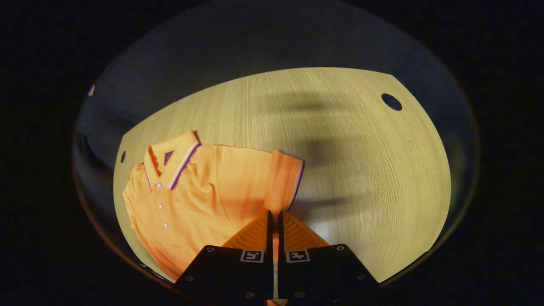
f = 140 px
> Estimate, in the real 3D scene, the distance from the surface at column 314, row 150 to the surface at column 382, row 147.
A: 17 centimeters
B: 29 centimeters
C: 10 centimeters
C
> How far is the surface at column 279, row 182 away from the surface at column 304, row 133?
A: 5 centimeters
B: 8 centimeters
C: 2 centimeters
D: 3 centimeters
B
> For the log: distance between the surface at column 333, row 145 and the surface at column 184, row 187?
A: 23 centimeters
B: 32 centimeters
A
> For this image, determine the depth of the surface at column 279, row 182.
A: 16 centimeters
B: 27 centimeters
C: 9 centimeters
A
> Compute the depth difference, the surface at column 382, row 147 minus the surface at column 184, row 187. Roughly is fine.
-3 centimeters
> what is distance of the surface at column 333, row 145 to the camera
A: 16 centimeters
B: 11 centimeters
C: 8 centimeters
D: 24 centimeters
A
